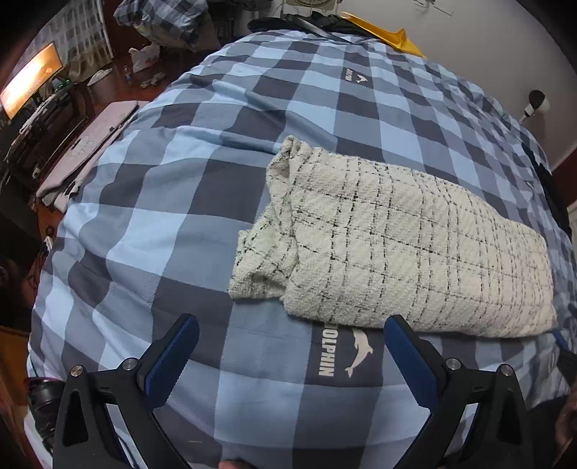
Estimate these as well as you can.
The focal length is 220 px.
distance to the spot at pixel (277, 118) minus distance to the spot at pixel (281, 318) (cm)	8.4
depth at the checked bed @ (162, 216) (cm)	21.0
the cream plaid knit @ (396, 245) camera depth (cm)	17.8
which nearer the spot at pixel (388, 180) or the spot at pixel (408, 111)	spot at pixel (388, 180)
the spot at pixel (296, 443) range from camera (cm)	14.9
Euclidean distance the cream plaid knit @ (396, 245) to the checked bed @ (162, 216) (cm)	23.5
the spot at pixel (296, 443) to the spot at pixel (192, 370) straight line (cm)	11.8
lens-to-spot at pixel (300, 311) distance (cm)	18.2
